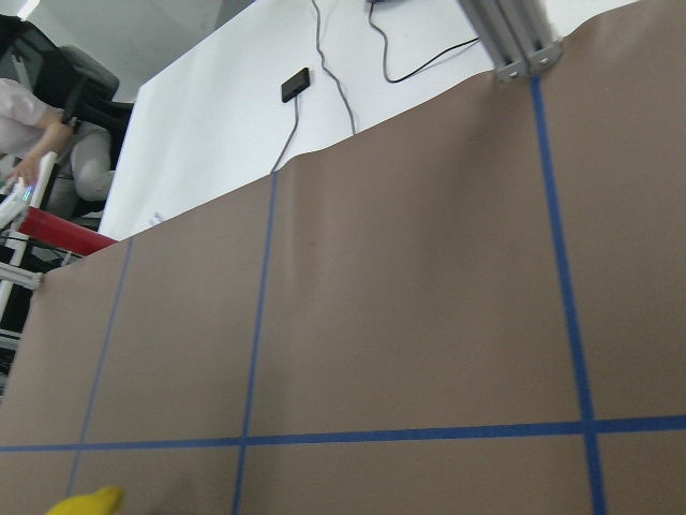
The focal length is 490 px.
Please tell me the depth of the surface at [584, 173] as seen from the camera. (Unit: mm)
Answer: 473 mm
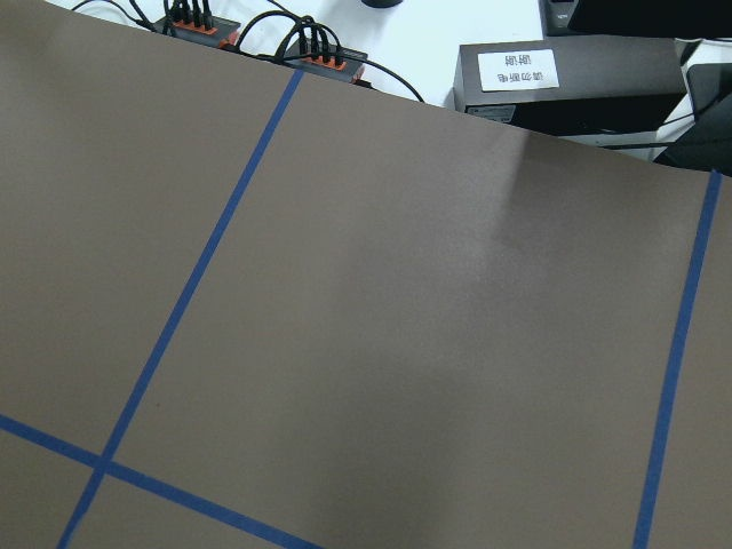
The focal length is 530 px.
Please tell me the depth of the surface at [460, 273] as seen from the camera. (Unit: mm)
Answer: 451 mm
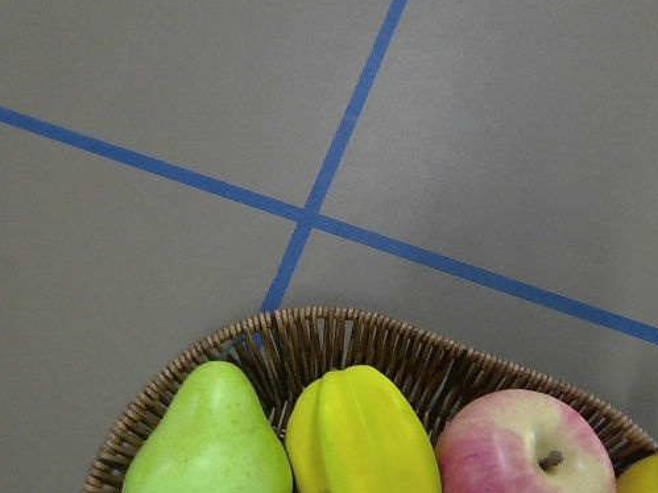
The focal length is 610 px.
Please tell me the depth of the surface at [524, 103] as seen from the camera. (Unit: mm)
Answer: 417 mm
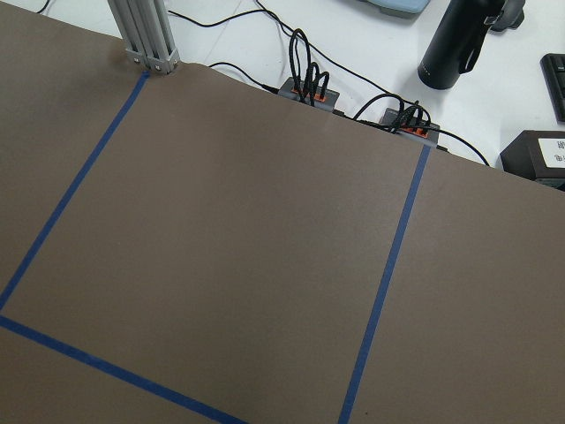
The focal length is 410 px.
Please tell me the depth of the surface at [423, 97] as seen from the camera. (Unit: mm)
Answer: 708 mm
